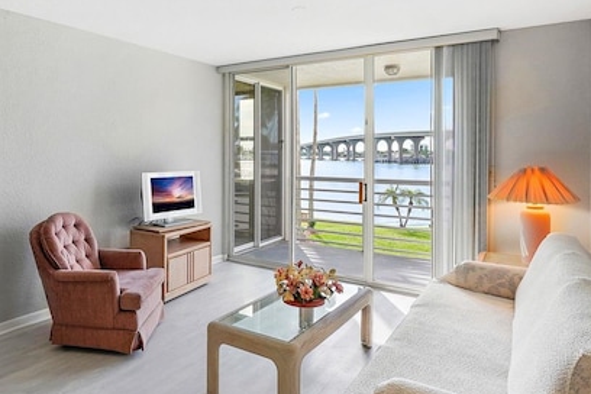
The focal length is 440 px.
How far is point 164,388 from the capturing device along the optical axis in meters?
2.48

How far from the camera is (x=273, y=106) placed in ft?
18.4

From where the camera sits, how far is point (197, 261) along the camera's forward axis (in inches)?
169

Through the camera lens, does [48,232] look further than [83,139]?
No

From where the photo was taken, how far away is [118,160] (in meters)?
3.95

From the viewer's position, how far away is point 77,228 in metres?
3.27

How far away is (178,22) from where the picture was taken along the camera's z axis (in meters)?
3.38

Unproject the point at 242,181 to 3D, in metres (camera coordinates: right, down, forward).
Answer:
(-0.69, -0.20, 5.53)

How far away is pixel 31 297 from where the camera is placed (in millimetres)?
3243

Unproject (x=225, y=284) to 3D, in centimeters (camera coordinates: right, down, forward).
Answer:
(-74, 89, 451)

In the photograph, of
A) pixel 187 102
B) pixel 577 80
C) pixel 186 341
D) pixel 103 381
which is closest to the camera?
pixel 103 381

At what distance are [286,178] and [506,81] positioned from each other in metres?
2.50

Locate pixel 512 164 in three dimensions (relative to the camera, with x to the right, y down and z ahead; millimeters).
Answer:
(1800, -291, 4038)

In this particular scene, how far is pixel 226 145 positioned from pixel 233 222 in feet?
3.17

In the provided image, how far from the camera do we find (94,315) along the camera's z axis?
2.79 metres

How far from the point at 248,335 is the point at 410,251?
354cm

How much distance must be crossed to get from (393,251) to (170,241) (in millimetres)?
2636

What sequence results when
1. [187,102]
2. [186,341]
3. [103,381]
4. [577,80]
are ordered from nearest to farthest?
[103,381], [186,341], [577,80], [187,102]

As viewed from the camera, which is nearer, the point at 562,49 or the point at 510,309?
the point at 510,309

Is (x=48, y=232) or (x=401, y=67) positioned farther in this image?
(x=401, y=67)

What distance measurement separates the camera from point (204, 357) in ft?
9.57

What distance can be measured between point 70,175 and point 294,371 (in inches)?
98.3

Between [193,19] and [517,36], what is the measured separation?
2.71 metres
